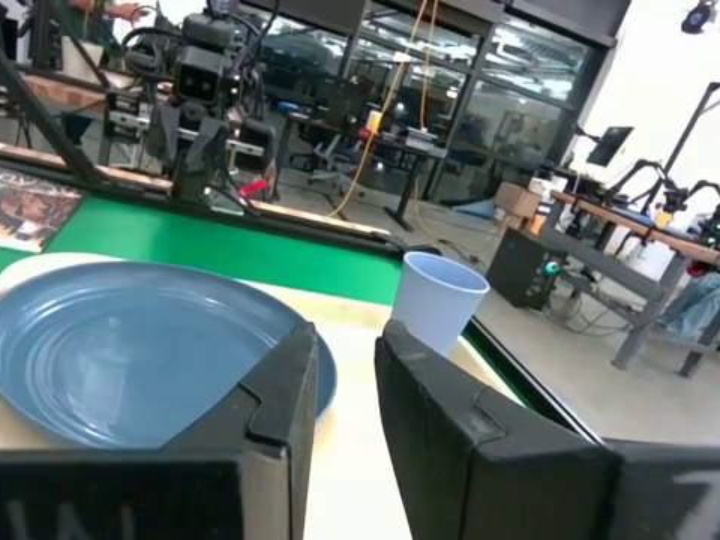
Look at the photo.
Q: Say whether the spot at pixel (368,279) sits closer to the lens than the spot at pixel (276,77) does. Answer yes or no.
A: Yes.
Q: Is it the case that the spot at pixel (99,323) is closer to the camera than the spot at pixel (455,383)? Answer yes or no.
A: No.
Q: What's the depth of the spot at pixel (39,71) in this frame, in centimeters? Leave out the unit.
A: 152.3
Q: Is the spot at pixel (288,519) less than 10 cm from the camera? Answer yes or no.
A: Yes.
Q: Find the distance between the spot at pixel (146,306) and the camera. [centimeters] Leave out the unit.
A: 42.8
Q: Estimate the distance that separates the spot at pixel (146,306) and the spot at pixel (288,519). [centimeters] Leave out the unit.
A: 40.9
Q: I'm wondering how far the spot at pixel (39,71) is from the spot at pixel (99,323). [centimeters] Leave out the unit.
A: 159.1
